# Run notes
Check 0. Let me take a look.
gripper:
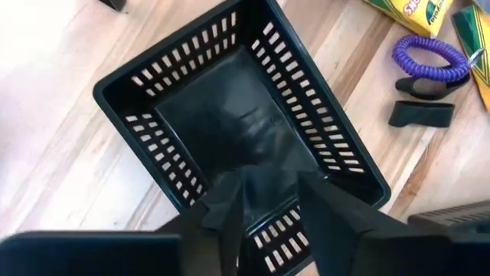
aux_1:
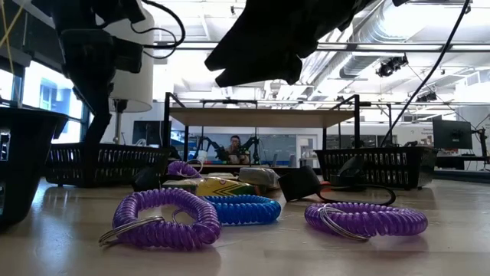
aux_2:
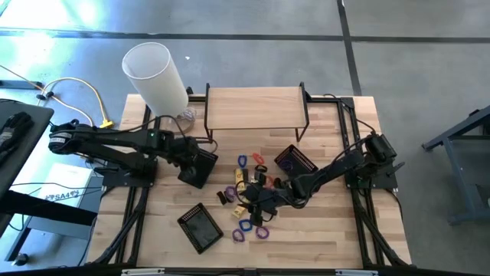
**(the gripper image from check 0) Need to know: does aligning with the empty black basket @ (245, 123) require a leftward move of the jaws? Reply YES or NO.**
YES

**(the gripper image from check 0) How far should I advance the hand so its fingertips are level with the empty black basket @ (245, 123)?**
About 9.2 centimeters

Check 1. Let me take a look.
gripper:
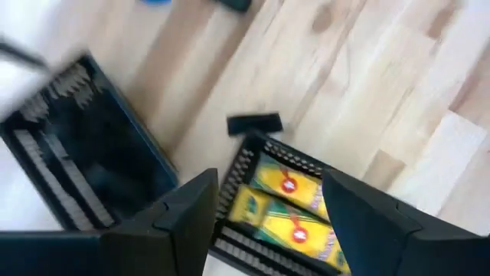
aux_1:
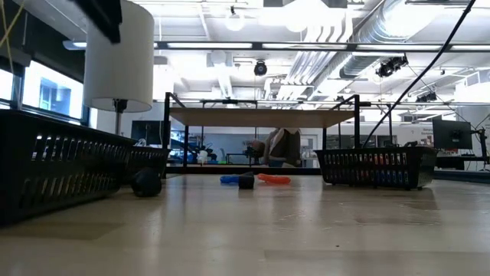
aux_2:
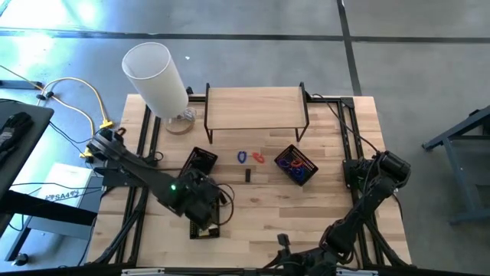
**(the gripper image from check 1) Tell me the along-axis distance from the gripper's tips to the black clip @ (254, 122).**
About 14.3 centimeters

